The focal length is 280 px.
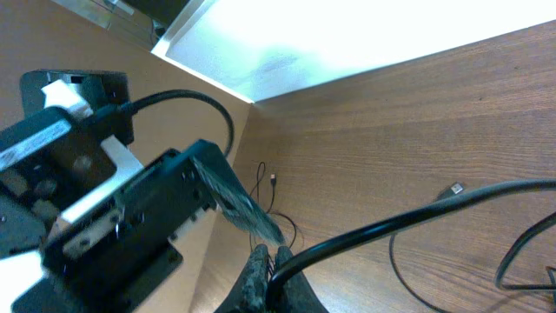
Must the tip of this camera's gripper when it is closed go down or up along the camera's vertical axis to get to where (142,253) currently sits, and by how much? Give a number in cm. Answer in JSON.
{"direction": "down", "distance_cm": 3.0}

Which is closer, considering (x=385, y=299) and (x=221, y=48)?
(x=385, y=299)

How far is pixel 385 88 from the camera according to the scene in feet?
2.087

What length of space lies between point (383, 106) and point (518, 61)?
0.235 m

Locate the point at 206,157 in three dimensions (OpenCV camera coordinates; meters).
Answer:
(-0.044, 0.001, 0.181)

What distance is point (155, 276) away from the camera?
0.189 m

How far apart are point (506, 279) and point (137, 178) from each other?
462 millimetres

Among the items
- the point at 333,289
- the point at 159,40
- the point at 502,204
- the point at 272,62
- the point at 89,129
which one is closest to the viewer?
the point at 89,129

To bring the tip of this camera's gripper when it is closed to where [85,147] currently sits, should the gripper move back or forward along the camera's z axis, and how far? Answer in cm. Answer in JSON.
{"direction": "forward", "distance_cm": 4.5}

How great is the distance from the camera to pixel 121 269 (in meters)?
0.177

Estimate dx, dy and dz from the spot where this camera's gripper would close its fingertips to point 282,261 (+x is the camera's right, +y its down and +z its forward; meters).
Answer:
(0.002, -0.005, -0.016)

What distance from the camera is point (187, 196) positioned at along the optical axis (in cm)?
19.6

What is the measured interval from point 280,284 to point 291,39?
0.673 m

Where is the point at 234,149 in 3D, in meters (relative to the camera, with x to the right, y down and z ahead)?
(-0.157, -0.022, 1.093)

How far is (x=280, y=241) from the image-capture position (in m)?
0.159

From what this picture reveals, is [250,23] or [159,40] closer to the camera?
[250,23]

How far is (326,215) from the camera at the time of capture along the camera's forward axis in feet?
2.116

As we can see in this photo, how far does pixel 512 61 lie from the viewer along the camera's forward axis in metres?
0.453

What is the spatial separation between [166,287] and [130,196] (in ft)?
3.020

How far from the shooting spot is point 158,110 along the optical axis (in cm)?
93.1

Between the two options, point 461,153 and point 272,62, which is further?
point 272,62

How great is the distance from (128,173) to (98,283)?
68 mm

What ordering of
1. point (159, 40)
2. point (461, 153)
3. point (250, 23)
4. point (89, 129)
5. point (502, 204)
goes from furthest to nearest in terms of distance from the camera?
1. point (159, 40)
2. point (250, 23)
3. point (461, 153)
4. point (502, 204)
5. point (89, 129)

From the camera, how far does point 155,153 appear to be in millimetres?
921

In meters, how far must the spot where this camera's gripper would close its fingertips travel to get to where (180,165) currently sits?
0.110

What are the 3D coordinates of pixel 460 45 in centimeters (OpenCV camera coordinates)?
(35.1, -20.9, 53.2)

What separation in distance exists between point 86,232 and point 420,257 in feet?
1.555
